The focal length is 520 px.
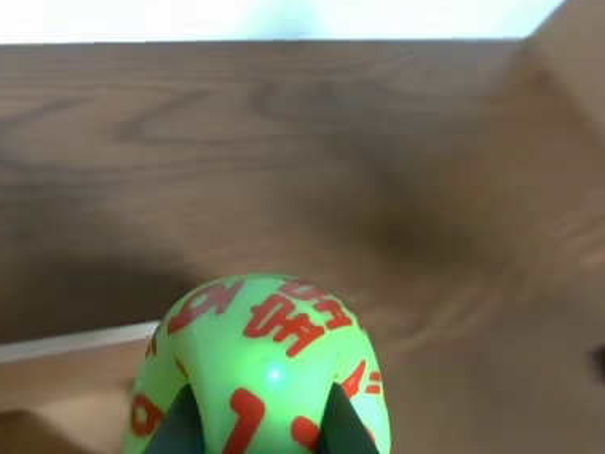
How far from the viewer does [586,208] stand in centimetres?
65.5

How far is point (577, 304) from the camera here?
1.788 feet

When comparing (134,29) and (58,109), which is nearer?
(58,109)

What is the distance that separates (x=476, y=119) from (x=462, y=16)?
6.26 inches

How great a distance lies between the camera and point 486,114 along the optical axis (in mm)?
680

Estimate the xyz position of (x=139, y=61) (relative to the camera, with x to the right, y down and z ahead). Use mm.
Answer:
(-151, -152, 466)

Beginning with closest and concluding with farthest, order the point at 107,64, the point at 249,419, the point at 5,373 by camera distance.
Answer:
the point at 249,419
the point at 5,373
the point at 107,64

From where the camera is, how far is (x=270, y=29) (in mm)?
558

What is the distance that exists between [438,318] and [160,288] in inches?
9.33

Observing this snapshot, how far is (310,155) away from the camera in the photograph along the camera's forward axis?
49.5 centimetres

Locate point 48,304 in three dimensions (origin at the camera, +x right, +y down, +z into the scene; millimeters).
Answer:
(-161, 49, 314)

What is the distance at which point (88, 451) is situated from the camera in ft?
0.91

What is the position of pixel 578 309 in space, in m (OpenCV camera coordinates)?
(0.272, 0.082, 0.541)

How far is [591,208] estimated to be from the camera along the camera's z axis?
26.00 inches

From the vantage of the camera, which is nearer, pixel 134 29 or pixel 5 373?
pixel 5 373

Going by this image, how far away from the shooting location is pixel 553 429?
0.44 metres

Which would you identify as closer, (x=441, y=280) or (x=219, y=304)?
(x=219, y=304)

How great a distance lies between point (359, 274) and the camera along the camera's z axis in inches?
17.36

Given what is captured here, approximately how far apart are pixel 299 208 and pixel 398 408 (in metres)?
0.18

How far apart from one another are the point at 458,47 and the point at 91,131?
1.807 ft

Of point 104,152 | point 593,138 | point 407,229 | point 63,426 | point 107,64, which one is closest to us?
point 63,426

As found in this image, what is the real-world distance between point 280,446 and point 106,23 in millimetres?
457

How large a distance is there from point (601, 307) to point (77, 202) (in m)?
0.52
